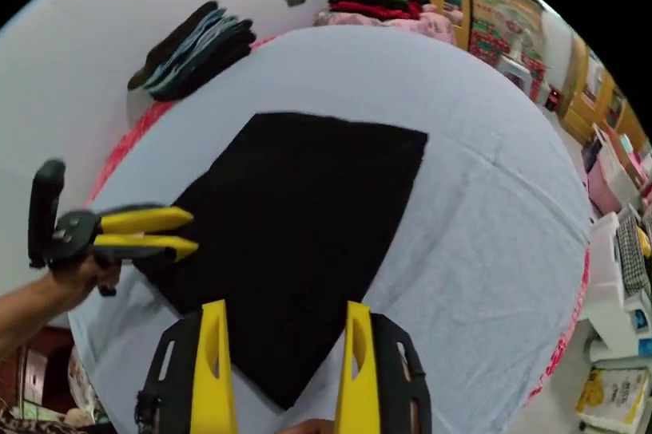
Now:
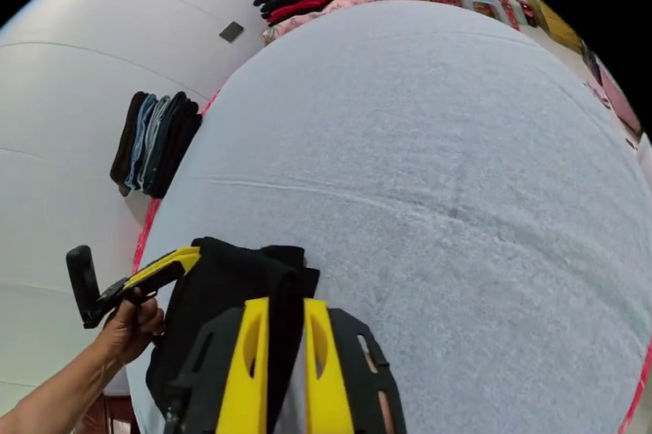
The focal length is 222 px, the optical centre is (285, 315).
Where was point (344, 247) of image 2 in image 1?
[432, 153]
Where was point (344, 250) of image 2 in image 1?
[433, 155]
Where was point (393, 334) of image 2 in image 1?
[468, 200]
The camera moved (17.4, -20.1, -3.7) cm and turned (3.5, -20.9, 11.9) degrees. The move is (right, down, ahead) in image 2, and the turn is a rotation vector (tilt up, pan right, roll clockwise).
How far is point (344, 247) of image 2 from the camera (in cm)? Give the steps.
In image 1: (432, 153)
Lens distortion: too large to triangulate
Estimated depth ≈ 19.6 cm
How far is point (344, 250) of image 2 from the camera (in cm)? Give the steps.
In image 1: (433, 155)
Lens distortion: too large to triangulate
Estimated depth ≈ 19.6 cm
